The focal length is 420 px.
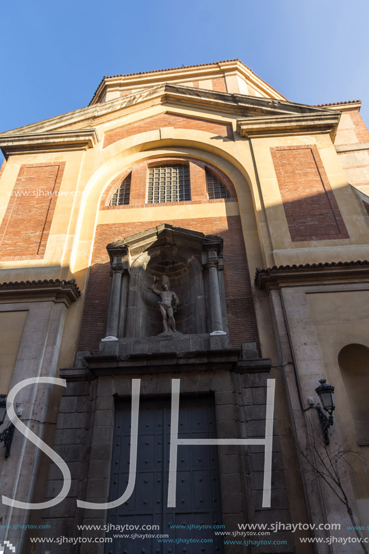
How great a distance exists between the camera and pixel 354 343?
9.78 meters

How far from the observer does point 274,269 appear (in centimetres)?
1088

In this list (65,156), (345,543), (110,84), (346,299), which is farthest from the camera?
(110,84)

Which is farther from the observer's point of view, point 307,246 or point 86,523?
point 307,246

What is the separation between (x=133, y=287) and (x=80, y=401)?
11.1ft

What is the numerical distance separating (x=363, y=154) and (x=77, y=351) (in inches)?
540

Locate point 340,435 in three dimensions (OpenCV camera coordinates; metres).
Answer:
(3.25, 3.30, 8.66)

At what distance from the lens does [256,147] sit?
14.9 m

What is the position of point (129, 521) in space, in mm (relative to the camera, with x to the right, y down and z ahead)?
(-1093, 4853, 8266)

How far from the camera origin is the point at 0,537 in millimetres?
8047

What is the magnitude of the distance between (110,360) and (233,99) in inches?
475

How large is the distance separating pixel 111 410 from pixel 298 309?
510 cm

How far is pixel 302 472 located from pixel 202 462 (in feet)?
6.75

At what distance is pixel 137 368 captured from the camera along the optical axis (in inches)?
376

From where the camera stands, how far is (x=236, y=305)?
11.4m

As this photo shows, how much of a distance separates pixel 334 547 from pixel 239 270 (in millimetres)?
6982

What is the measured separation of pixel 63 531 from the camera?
26.6 ft

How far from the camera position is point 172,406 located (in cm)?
934

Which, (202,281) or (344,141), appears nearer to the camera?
(202,281)

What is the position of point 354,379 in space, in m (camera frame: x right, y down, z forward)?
(4.07, 2.46, 9.94)

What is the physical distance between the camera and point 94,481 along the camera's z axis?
8.34 m

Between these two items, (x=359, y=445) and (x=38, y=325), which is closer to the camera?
(x=359, y=445)

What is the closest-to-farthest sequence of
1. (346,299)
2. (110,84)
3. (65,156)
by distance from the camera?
(346,299), (65,156), (110,84)
